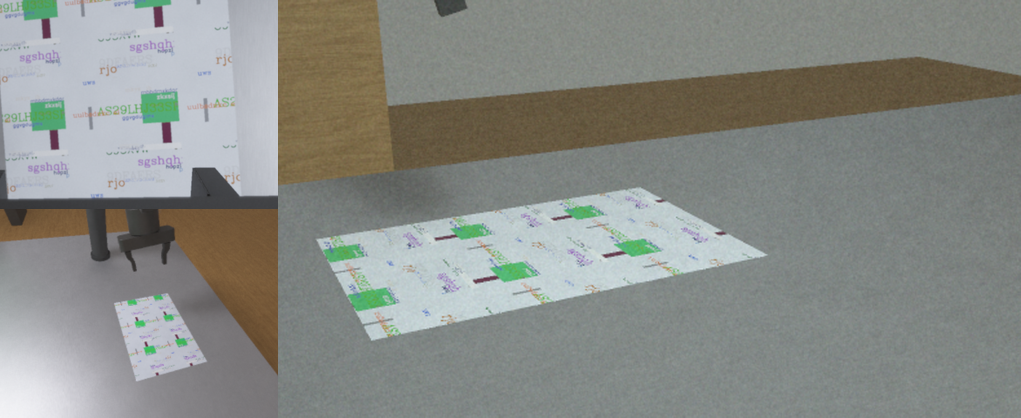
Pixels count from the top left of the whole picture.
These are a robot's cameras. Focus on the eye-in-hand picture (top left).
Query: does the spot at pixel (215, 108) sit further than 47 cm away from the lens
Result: no
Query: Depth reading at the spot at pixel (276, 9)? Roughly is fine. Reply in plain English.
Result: Estimated at 34 cm.
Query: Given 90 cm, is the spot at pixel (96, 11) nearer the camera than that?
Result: yes
